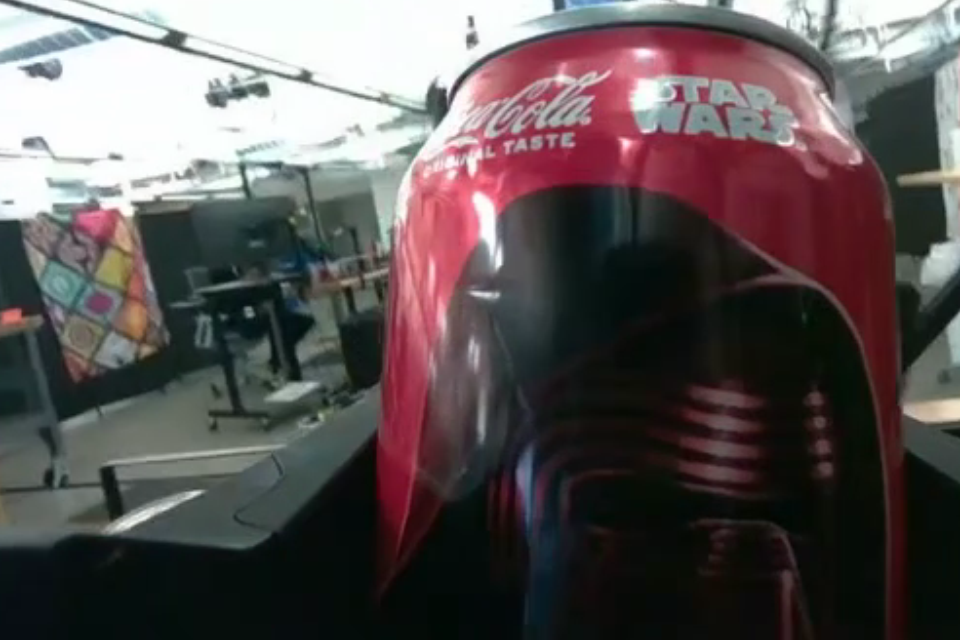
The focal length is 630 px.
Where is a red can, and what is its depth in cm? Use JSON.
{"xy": [640, 445], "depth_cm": 6.0}
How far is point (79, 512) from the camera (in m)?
3.069
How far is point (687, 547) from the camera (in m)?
0.059
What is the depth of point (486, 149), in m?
0.069
